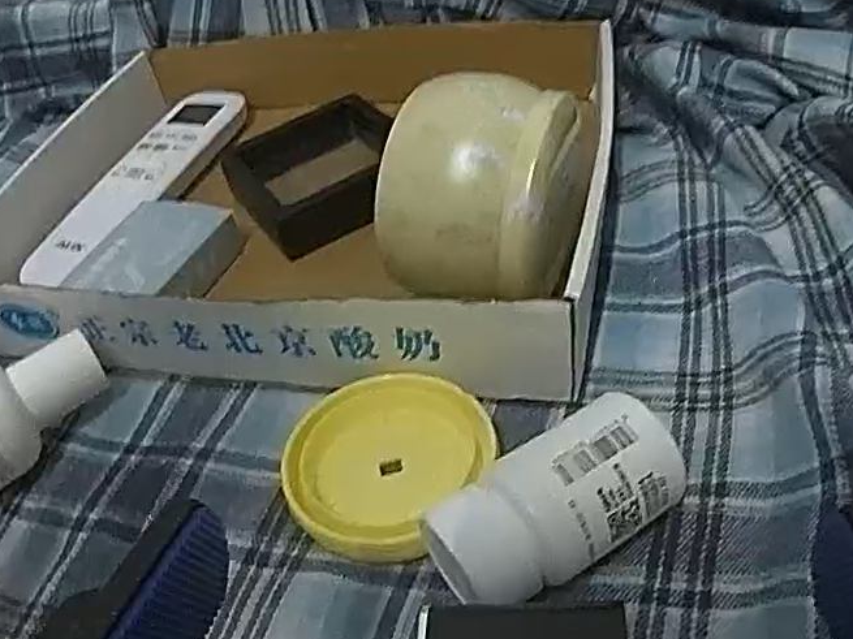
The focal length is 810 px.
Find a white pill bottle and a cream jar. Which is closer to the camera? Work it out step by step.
White pill bottle: pixel (563, 492), depth ≈ 16.9 cm
Cream jar: pixel (478, 180), depth ≈ 21.0 cm
Depths: 16.9 < 21.0
Closer to the camera: white pill bottle
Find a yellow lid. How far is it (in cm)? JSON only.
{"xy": [387, 462], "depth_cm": 21.1}
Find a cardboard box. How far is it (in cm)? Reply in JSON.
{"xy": [306, 345], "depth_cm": 22.6}
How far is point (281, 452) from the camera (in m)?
0.22
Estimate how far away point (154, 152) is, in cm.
33.3
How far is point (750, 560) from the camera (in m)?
0.18
